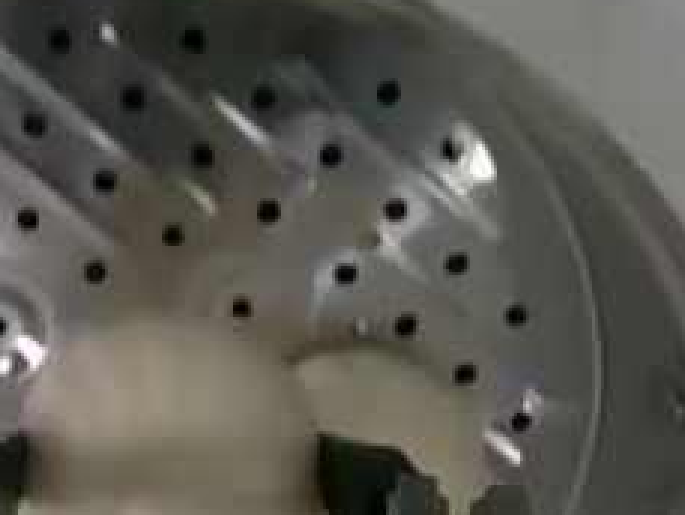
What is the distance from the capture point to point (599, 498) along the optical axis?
0.312 meters

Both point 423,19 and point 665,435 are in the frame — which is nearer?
point 423,19

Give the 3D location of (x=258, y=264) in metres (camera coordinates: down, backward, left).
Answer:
(0.002, -0.283, 0.025)

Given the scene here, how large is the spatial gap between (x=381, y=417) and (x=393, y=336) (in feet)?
0.078

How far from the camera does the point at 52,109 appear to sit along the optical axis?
0.836 ft

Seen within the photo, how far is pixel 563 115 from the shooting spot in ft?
0.663

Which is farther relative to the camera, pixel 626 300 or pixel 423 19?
pixel 626 300

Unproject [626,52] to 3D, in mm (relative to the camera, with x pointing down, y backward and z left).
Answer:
(-86, -443, -115)

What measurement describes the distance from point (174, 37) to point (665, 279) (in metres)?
0.129

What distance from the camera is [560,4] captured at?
43.0 cm

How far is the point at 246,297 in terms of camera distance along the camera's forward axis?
11.29 inches

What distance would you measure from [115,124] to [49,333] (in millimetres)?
67

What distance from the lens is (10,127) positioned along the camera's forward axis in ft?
0.835

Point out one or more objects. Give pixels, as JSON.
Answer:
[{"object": "bun", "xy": [169, 405]}]

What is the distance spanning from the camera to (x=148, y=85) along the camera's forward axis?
10.15 inches

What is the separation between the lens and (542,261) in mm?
295

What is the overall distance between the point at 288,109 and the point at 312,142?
0.012 m

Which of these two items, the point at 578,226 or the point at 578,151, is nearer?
the point at 578,151
